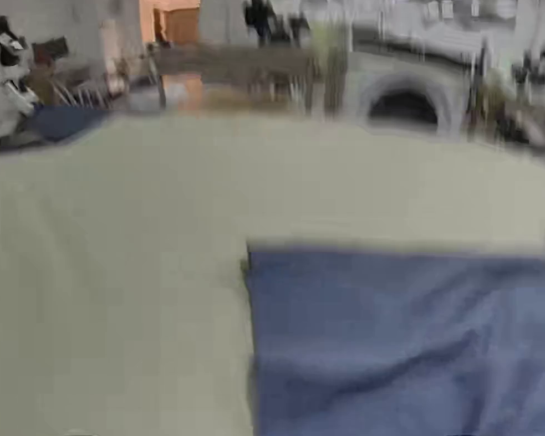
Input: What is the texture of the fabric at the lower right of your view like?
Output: It looks plain and soft, with some creases and wrinkles.
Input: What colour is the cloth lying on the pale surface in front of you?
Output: Blue
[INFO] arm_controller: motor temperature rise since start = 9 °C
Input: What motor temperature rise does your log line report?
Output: 9 °C
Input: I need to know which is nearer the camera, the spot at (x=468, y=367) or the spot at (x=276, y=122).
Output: The spot at (x=468, y=367).
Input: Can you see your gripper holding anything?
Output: No, nothing can be seen held in my gripper.
